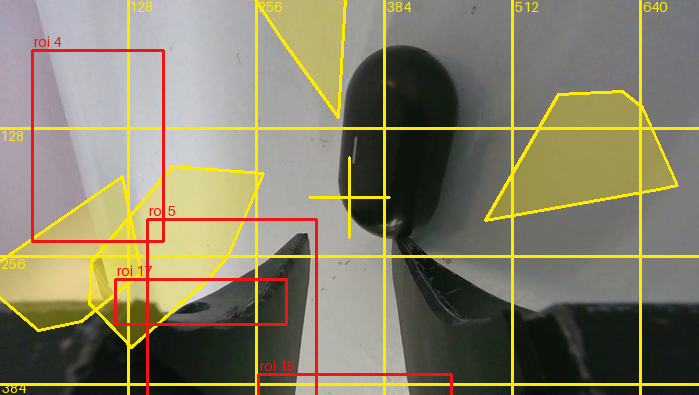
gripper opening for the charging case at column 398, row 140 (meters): 0.04
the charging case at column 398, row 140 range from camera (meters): 0.11
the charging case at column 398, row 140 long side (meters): 0.06
